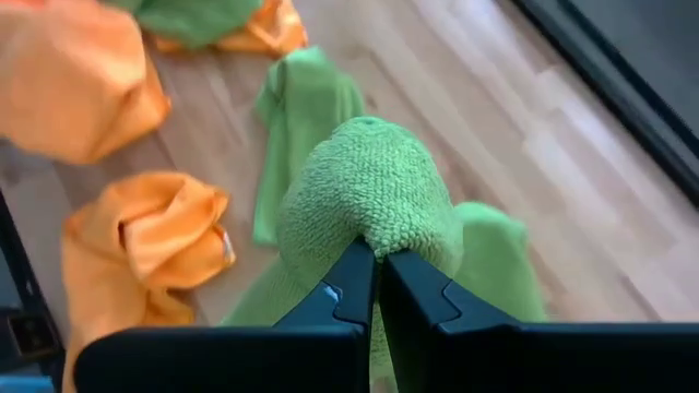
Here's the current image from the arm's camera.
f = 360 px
depth offset the surface at (142, 170) relative to the green towel @ (371, 191) ... 13.0 inches
camera range to the surface at (564, 102) ... 19.3 inches
depth reading for the surface at (535, 58) ... 20.0 inches
the surface at (156, 71) depth from viewpoint ... 18.8 inches
real distance the surface at (439, 133) to the green towel @ (371, 191) ... 15.3 inches
camera range to the surface at (275, 200) ... 16.7 inches
